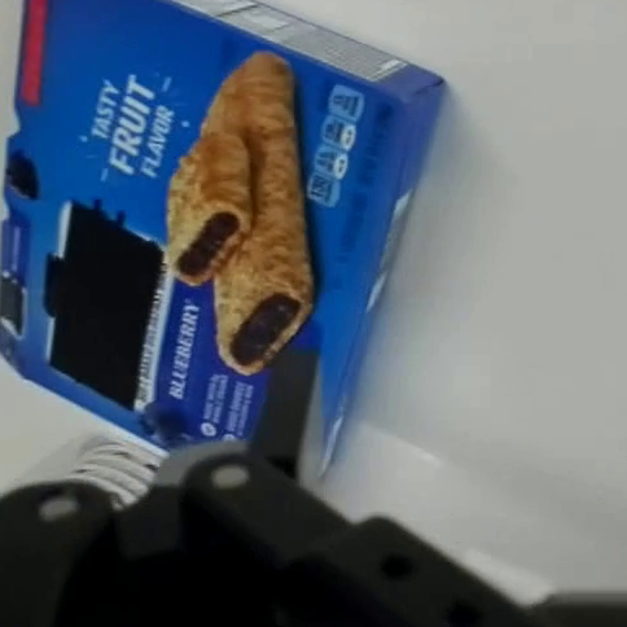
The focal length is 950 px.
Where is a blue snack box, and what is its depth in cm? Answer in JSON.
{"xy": [207, 204], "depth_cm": 34.2}
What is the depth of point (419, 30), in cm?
34.7
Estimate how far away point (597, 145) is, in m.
0.338
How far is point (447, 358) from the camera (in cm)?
39.4
